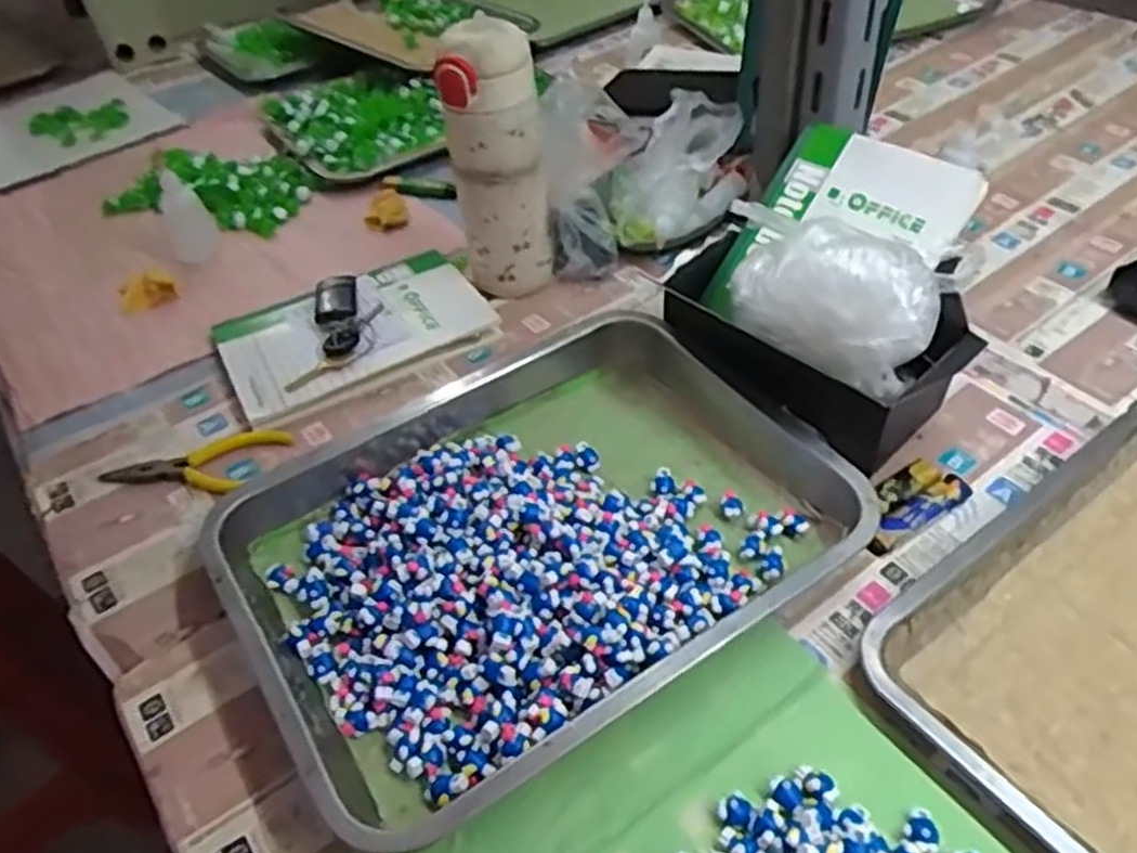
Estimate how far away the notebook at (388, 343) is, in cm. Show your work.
Edges: (229, 381), (473, 286)
Real size ≈ 20.5 cm
Apparent size = √((473 - 229)² + (381 - 286)²) = 262 px
Focal length ≈ 850 px
Depth = focal length · real size / apparent size = 850 · 20.5 / 262 = 66.5 cm
